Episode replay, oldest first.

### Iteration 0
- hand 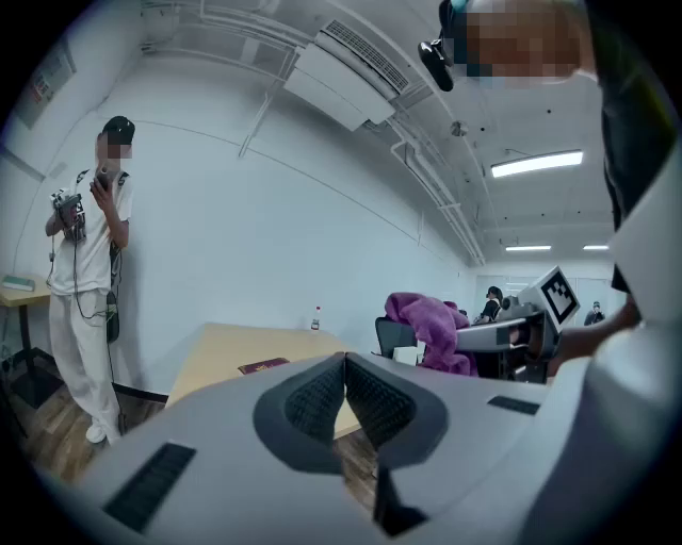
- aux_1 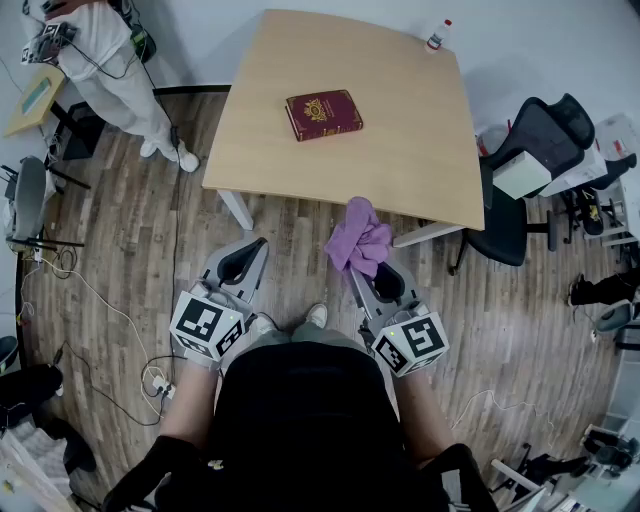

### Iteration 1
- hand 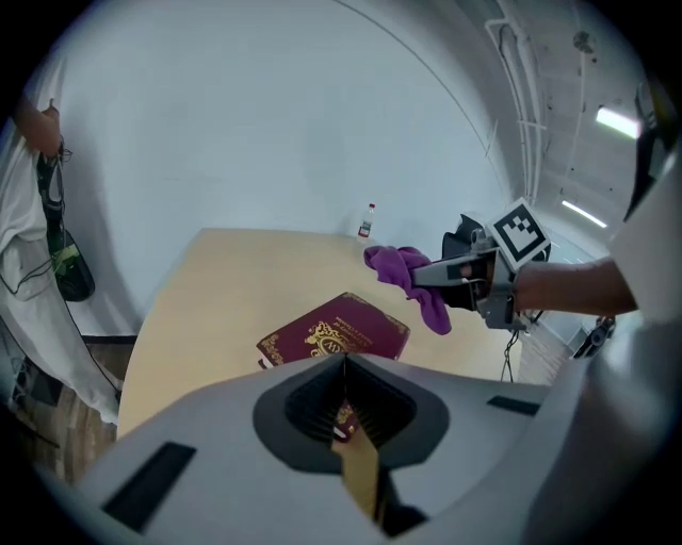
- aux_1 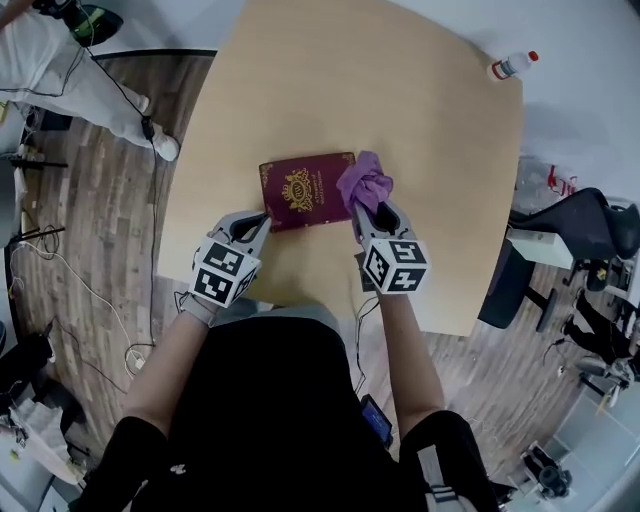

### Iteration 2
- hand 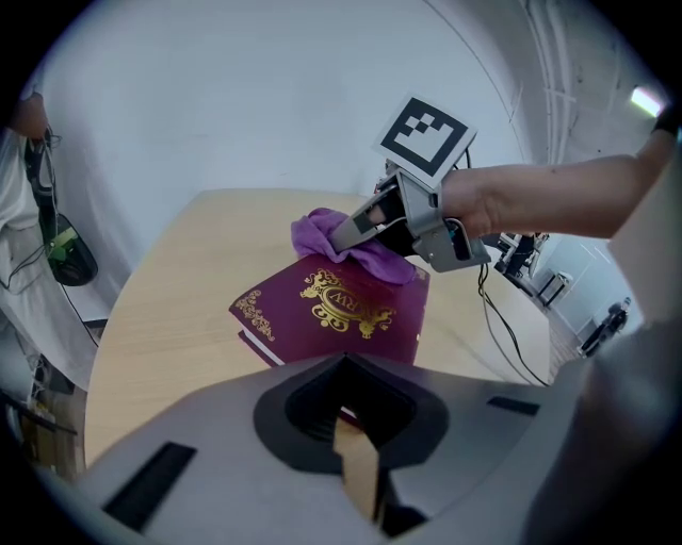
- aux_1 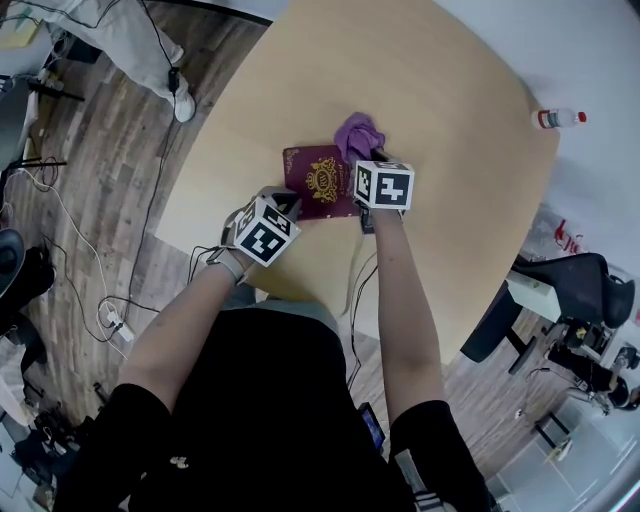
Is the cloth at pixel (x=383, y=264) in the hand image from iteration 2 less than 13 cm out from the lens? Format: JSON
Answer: {"result": false}
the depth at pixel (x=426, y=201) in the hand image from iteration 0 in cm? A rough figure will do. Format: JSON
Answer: {"result_cm": 273}
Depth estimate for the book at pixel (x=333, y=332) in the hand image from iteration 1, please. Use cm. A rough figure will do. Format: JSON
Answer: {"result_cm": 24}
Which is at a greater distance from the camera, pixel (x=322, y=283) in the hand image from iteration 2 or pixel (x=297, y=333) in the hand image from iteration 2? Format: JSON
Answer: {"result": "pixel (x=322, y=283) in the hand image from iteration 2"}
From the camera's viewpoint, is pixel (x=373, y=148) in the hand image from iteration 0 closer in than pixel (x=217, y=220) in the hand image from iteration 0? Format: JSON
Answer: {"result": false}
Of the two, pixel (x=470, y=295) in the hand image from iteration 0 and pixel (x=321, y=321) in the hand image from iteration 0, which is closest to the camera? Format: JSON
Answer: {"result": "pixel (x=321, y=321) in the hand image from iteration 0"}
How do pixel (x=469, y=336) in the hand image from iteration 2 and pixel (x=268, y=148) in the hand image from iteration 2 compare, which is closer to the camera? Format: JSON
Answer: {"result": "pixel (x=469, y=336) in the hand image from iteration 2"}
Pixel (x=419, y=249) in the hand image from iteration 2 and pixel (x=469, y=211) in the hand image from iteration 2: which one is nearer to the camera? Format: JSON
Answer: {"result": "pixel (x=469, y=211) in the hand image from iteration 2"}
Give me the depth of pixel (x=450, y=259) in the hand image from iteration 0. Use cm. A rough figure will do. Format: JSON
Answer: {"result_cm": 337}
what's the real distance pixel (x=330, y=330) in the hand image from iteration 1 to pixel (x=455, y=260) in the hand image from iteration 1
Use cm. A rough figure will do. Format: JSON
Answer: {"result_cm": 21}
